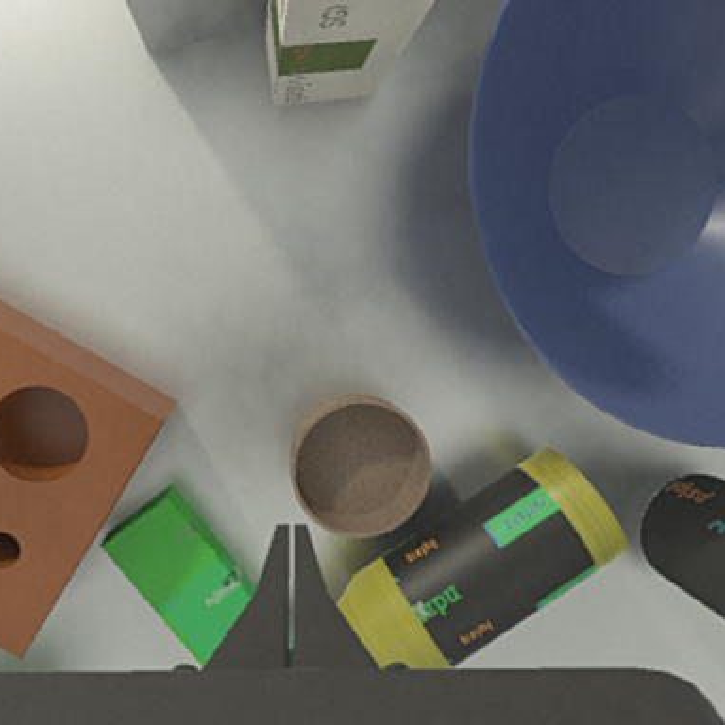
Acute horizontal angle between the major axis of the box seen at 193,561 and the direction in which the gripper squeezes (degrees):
53
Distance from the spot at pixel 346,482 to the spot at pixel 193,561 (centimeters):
7.3
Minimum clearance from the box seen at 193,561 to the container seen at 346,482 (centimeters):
4.1
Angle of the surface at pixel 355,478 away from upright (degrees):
90
